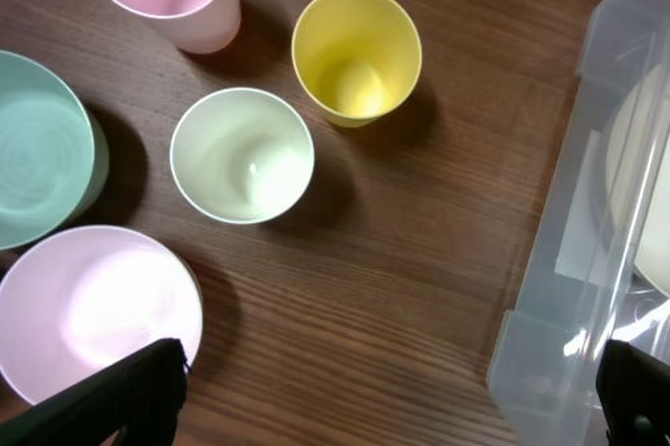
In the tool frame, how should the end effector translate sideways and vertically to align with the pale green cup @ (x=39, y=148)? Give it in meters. 0.249 to the left, then 0.022 down
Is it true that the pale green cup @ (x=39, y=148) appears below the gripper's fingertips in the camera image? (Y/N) N.
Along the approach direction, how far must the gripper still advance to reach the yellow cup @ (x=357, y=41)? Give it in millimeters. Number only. 257
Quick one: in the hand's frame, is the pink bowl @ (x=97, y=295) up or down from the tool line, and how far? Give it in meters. 0.117 down
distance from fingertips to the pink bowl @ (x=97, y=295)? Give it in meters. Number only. 0.297
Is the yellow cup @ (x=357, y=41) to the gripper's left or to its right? left
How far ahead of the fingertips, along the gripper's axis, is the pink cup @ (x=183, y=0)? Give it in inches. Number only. 11.0
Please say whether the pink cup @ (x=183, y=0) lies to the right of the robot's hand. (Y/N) N.
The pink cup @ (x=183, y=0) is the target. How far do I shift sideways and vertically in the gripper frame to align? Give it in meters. 0.156 to the left, then 0.071 up
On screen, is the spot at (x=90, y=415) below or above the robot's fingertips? Below.
